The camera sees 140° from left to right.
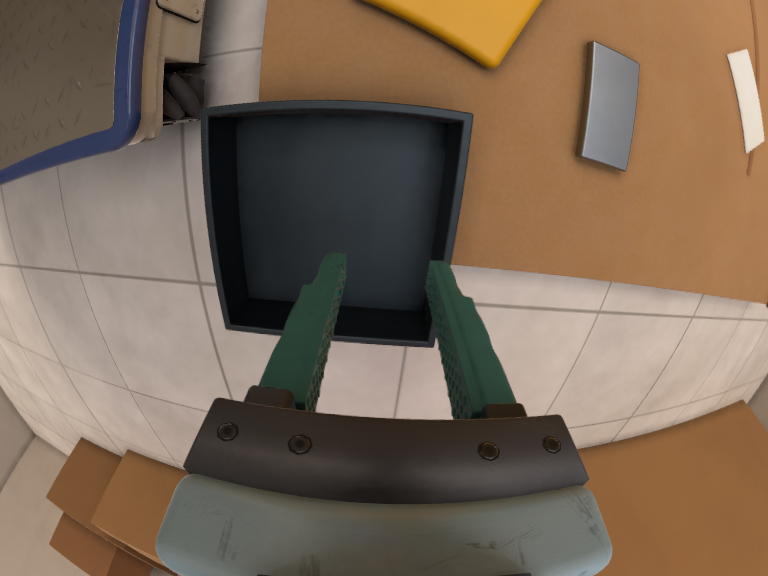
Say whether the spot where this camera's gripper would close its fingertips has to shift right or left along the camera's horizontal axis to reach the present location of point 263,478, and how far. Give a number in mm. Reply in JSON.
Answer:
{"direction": "left", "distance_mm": 23}

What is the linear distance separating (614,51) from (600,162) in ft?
0.412

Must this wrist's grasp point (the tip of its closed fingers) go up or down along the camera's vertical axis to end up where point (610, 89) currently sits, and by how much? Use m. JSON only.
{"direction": "up", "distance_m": 0.190}

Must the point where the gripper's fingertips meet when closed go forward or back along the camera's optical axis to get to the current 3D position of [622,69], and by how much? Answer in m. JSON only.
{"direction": "forward", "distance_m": 0.031}

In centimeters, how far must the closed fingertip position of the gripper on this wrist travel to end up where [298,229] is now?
16.1

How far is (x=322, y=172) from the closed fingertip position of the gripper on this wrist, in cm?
15.2

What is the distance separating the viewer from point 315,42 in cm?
21.8

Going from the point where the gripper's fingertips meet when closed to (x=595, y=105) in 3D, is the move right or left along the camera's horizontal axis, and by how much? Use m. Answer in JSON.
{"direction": "right", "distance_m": 0.206}

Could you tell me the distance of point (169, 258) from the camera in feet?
1.230

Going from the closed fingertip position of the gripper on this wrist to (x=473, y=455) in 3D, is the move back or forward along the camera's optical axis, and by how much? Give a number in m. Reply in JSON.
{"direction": "back", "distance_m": 0.114}

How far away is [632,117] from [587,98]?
6.2 centimetres

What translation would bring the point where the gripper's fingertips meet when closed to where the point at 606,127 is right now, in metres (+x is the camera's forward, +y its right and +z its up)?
(0.064, 0.223, 0.153)

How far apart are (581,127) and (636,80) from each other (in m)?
0.098

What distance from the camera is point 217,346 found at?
448 mm

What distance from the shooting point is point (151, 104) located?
0.555ft

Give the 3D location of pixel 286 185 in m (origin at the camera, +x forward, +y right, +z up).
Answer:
(0.275, -0.092, 0.096)

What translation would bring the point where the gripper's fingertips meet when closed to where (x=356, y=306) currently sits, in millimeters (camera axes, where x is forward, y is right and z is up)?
(170, -31, -29)

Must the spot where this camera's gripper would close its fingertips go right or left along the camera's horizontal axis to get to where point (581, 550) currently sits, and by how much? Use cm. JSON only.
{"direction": "right", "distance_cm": 3.2}

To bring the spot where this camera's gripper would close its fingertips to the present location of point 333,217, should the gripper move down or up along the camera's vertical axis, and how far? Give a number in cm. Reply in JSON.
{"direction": "up", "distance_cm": 5.8}

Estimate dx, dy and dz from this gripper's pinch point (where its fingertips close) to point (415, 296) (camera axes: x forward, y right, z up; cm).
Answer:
(16.3, 3.2, -1.8)
